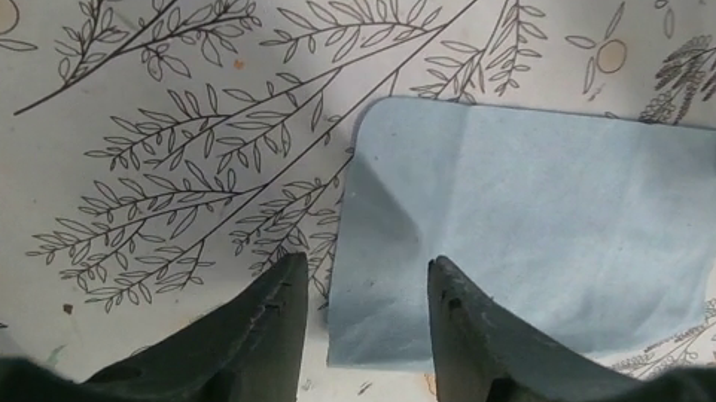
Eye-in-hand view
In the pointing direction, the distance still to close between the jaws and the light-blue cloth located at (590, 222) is 1.0 inches.
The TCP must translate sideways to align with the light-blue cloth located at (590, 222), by 2.7 inches right.
